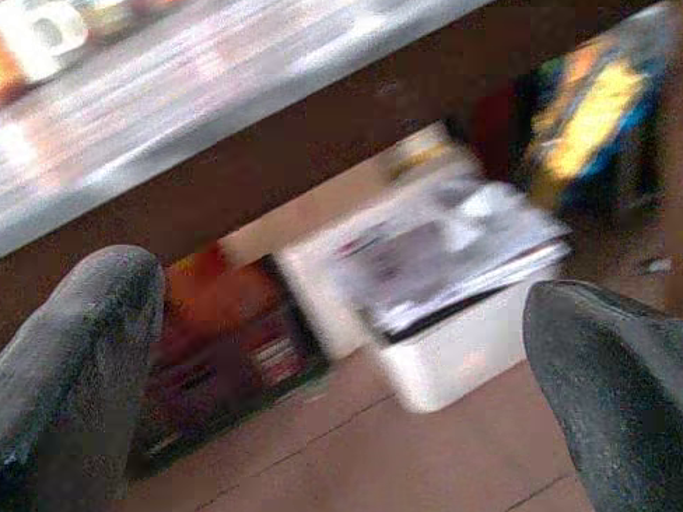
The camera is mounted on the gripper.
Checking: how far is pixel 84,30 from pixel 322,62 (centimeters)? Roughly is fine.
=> 41 cm.
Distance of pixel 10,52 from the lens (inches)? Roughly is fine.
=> 23 in.
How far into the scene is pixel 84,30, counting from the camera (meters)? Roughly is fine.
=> 0.62 m.
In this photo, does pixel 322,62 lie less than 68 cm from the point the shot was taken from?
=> Yes.
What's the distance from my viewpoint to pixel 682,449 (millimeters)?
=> 65 mm.
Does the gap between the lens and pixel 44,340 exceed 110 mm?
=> No.
